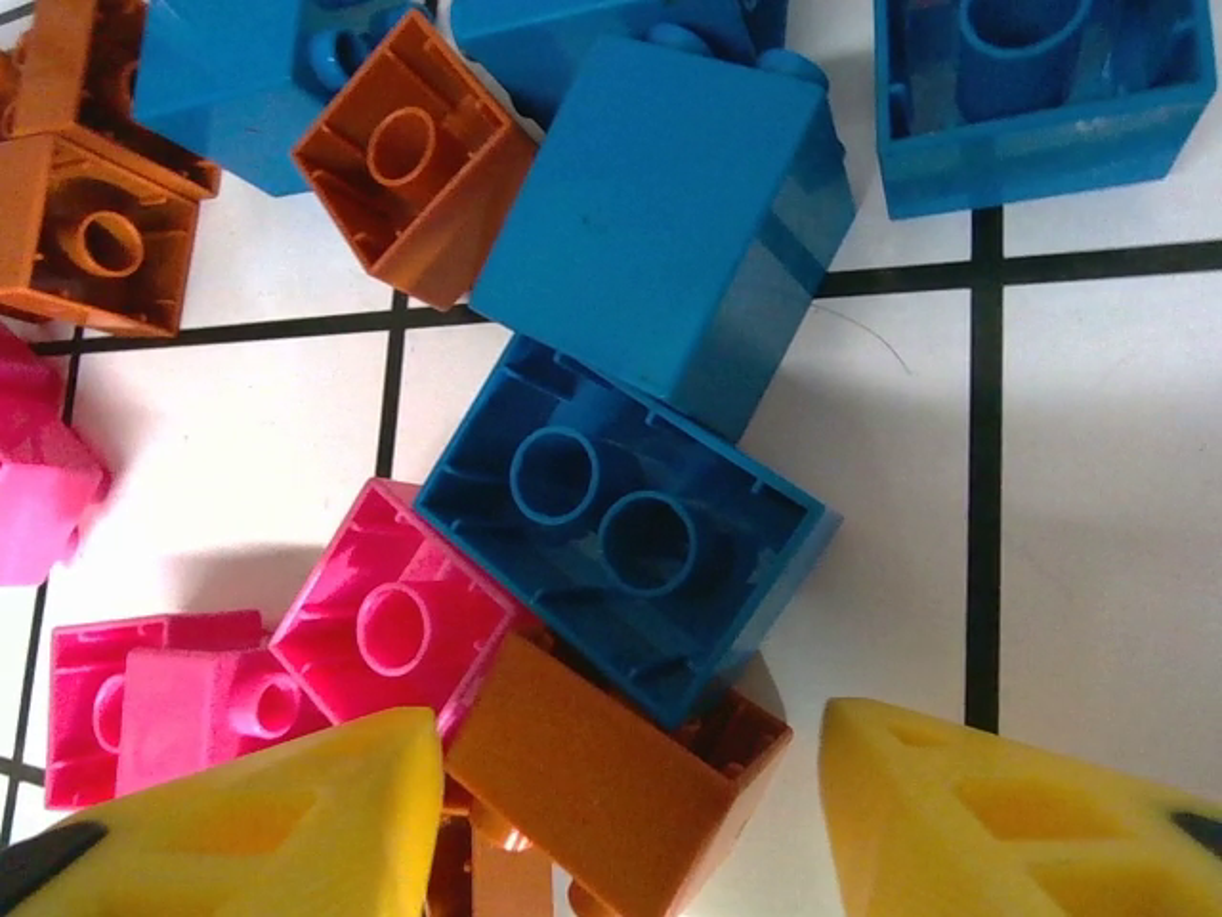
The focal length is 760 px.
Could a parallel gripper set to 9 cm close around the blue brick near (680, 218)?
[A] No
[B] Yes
[B]
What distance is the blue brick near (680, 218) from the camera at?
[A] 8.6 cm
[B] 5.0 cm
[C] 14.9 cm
[A]
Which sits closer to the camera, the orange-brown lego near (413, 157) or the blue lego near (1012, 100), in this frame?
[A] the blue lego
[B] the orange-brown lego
[A]
